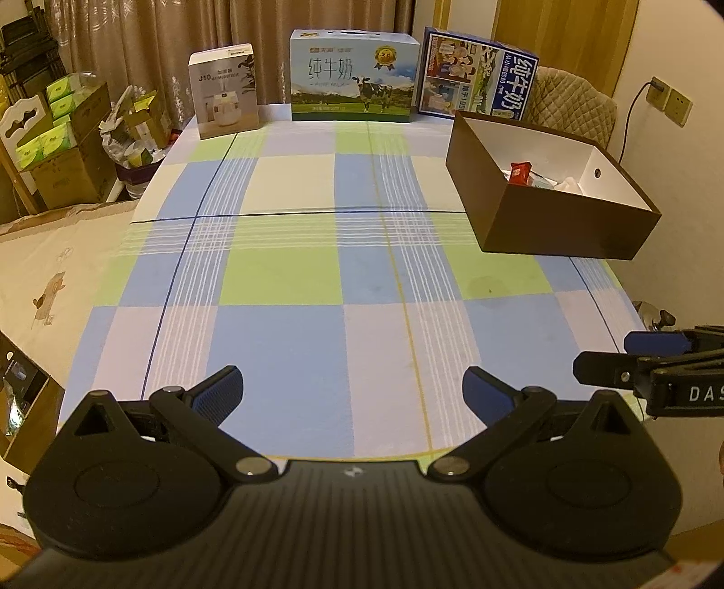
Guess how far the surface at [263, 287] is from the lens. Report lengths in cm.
I'd estimate 39.6 cm.
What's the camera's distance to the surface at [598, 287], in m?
Close to 0.424 m.
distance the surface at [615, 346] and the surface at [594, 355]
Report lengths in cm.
I get 30.6 cm.
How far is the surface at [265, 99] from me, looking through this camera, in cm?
That's 148.9 cm.
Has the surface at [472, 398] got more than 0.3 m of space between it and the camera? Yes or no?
No.
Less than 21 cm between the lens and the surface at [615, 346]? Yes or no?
No.
